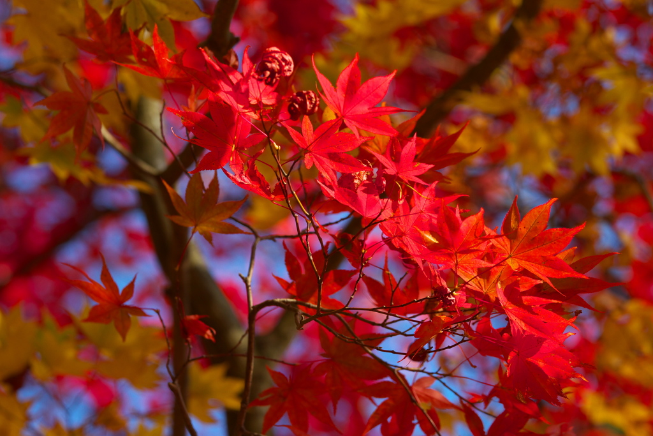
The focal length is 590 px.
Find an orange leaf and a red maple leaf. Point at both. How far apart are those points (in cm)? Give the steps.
Orange leaf: pixel (108, 300), depth ≈ 42.5 cm
Red maple leaf: pixel (535, 243), depth ≈ 36.2 cm
Offset across the image ≈ 28.8 cm
Depth offset = 42.5 - 36.2 = 6.3 cm
Straight-line distance = sqrt(offset across the image^2 + depth offset^2) = sqrt(28.8^2 + 6.3^2) = 29.5 cm
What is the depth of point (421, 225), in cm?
38.3
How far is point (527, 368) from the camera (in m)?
0.364
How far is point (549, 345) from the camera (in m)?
0.362
